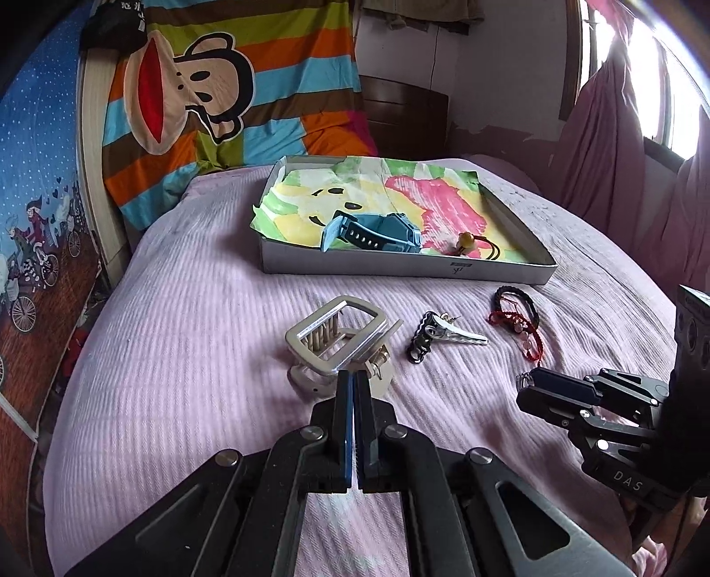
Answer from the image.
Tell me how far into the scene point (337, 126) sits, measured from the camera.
1.103 m
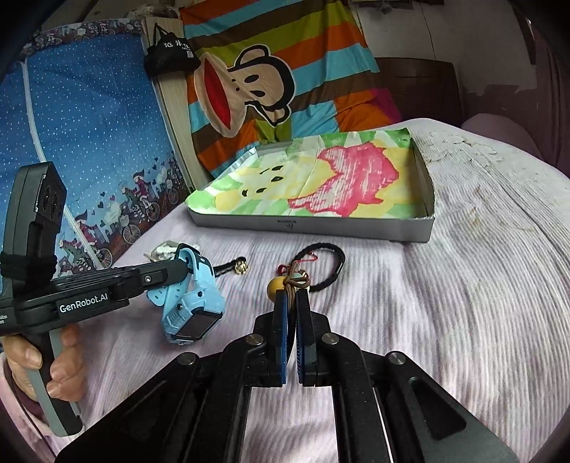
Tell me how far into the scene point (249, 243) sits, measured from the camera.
0.272 m
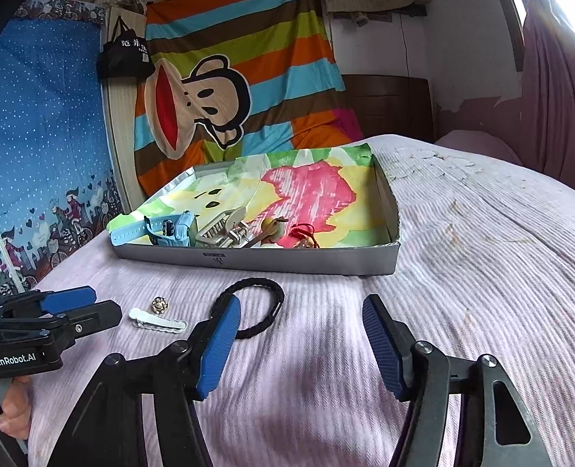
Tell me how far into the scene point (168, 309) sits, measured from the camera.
0.182 m
